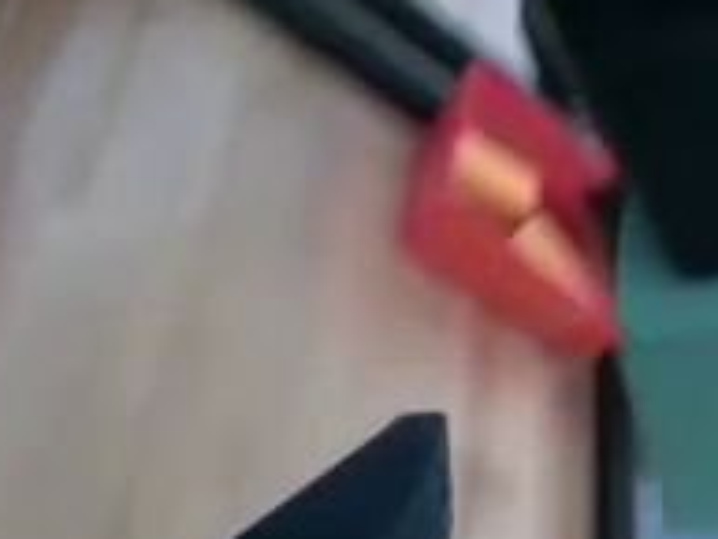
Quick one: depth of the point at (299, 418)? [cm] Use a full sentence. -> Relative to the camera, the point at (299, 418) sits at a depth of 55.1 centimetres.
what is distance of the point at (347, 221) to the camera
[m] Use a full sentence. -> The z-distance from the camera to the point at (347, 221) is 0.631 metres.
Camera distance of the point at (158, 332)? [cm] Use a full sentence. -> The range from the camera to the point at (158, 332) is 52.5 centimetres.
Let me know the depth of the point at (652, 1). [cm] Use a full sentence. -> Seen from the camera, the point at (652, 1) lies at a depth of 15.7 centimetres.
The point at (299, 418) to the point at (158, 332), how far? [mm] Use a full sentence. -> The point at (299, 418) and the point at (158, 332) are 74 millimetres apart.
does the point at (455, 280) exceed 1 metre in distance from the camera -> no
